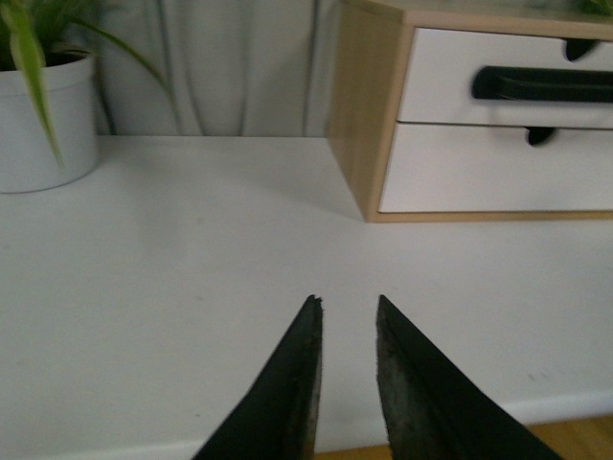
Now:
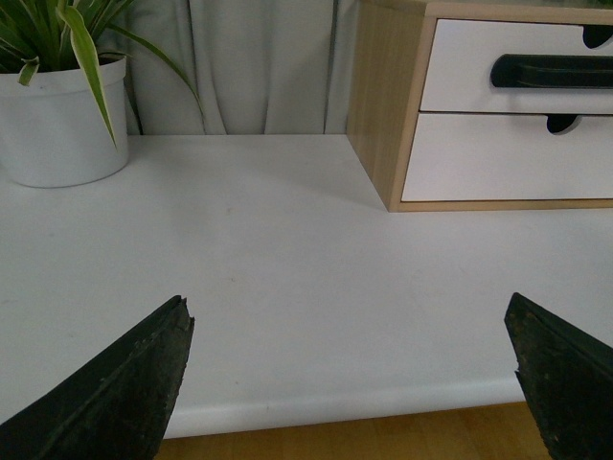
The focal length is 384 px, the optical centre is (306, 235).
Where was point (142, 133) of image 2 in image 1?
[113, 133]
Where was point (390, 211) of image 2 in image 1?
[367, 222]
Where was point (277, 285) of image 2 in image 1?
[246, 303]
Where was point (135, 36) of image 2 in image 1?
[104, 33]
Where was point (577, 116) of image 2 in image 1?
[555, 129]
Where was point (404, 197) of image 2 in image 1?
[382, 208]
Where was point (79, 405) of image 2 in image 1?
on the gripper
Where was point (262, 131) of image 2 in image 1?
[240, 133]
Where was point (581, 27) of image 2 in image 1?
[561, 40]
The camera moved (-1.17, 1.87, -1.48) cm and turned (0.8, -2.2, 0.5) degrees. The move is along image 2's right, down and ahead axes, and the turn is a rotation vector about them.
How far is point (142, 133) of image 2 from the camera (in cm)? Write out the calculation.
Match in image 1: (113, 133)
Lens distortion: small
Without the rotation = (113, 133) rotated by (-0.8, 2.2, -0.5) degrees = (131, 142)
Parallax in x = 131 − 142 = -11 px
Pixels from centre = 131 − 306 = -175 px
Depth = (focal length × move right − pixels from centre × move ahead) ÷ parallax = (384 × (-1.17) − (-175) × (-1.48)) ÷ (-11) = (-449.28 − 259) ÷ (-11) = -708.28 ÷ (-11) = 64.4 cm
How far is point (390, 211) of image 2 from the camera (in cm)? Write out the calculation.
Match in image 1: (367, 222)
Lens distortion: small
Without the rotation = (367, 222) rotated by (-0.8, 2.2, -0.5) degrees = (382, 227)
Parallax in y = 227 − 211 = 16 px
Pixels from centre = 227 − 235 = -8 px
Depth = (focal length × move down − pixels from centre × move ahead) ÷ parallax = (384 × 1.87 − (-8) × (-1.48)) ÷ 16 = (718.08 − 11.84) ÷ 16 = 706.24 ÷ 16 = 44.1 cm
